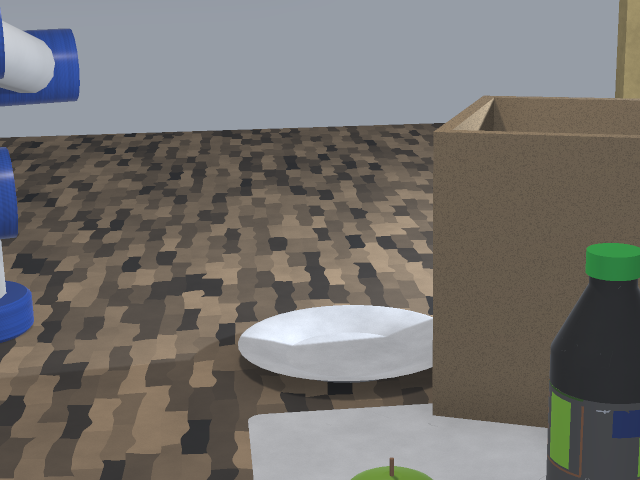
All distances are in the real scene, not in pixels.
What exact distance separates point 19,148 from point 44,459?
1366mm

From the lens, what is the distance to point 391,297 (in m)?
1.147

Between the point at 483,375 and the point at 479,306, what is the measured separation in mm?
54

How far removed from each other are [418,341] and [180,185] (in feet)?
2.629

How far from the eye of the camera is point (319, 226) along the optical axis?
4.740 ft

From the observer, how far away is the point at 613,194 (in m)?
0.772

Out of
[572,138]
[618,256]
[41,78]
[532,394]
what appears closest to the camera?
[618,256]

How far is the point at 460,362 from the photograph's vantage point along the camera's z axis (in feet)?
2.753

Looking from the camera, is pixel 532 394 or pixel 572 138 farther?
pixel 532 394

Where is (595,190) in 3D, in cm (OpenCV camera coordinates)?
(19.2, -3.4, 77.5)

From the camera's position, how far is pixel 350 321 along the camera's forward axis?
1.046 meters

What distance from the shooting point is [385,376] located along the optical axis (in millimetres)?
894

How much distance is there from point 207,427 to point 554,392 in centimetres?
32.0

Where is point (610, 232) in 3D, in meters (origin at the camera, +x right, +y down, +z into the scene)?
(0.203, -0.005, 0.779)

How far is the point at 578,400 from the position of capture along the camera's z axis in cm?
60.0

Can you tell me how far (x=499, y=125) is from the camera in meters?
0.975
